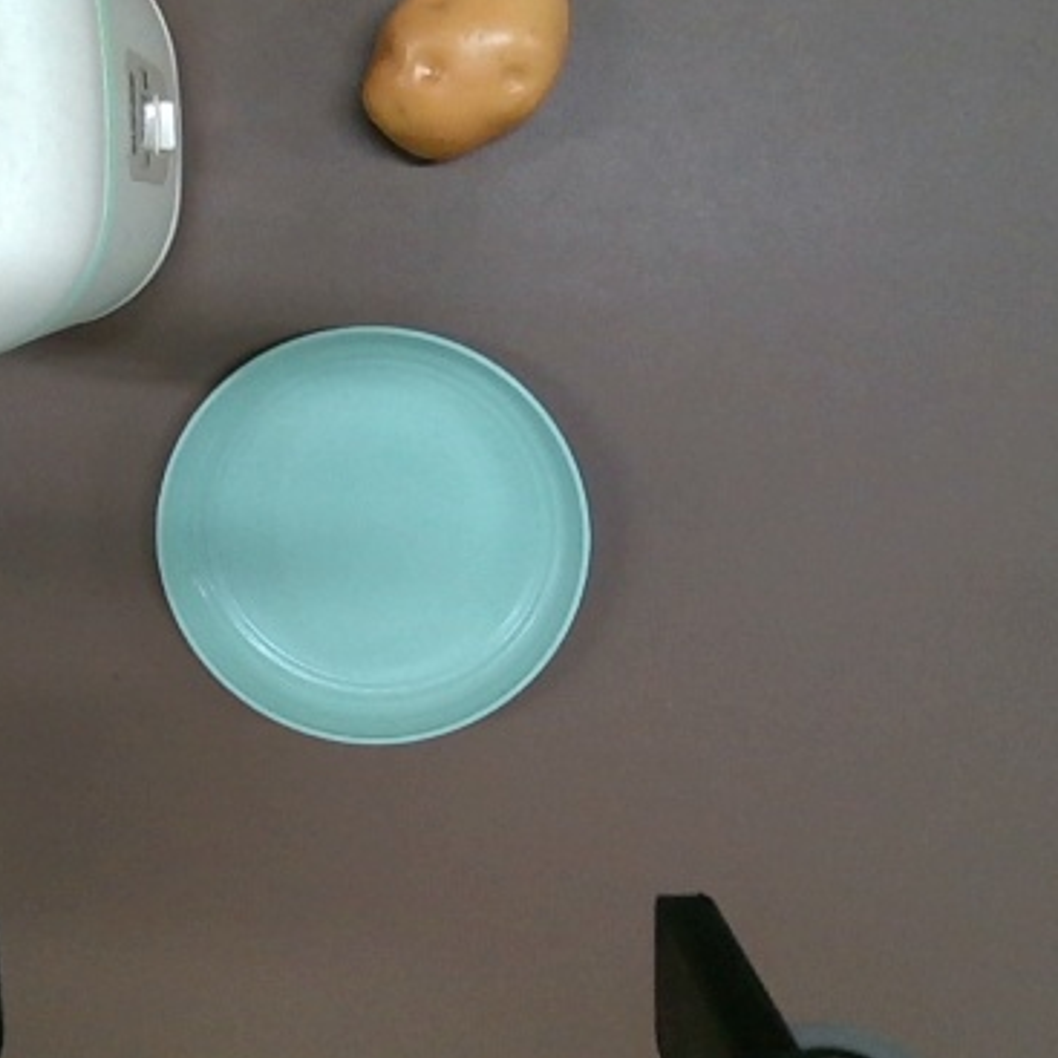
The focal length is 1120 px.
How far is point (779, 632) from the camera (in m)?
0.54
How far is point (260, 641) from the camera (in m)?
0.53
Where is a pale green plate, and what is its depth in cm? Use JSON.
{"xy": [373, 505], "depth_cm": 51.8}
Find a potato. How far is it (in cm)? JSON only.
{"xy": [468, 56], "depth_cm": 42.7}
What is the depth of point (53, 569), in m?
0.54
